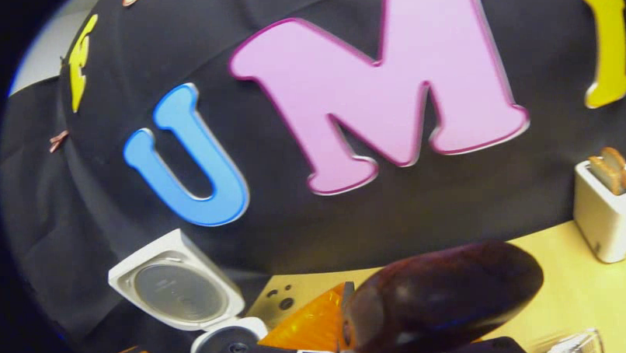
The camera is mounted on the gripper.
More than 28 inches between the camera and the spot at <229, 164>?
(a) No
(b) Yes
(a) No
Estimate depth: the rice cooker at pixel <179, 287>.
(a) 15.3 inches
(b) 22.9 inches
(a) 15.3 inches
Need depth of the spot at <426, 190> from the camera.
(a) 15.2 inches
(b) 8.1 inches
(a) 15.2 inches
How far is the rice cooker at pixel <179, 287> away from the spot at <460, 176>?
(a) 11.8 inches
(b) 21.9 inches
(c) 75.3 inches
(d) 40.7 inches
(b) 21.9 inches
